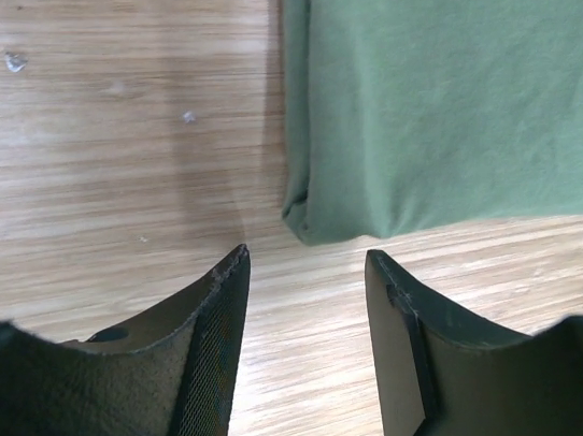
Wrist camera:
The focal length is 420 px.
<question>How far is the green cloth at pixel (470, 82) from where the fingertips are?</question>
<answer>0.087 m.</answer>
